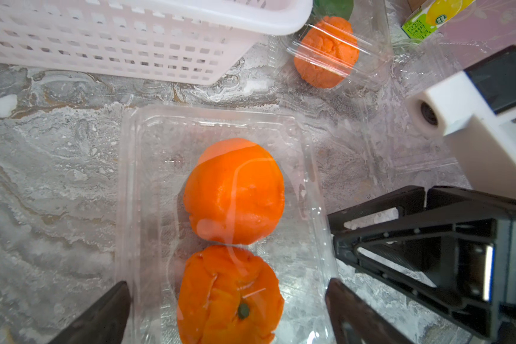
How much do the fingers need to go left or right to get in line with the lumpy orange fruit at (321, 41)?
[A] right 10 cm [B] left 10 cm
[A] right 10 cm
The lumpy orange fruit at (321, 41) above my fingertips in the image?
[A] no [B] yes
[B] yes
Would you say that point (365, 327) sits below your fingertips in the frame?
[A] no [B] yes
[B] yes
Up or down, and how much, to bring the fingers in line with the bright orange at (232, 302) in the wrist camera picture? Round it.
Down 2 cm.
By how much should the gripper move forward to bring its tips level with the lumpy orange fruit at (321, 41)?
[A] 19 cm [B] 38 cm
[A] 19 cm
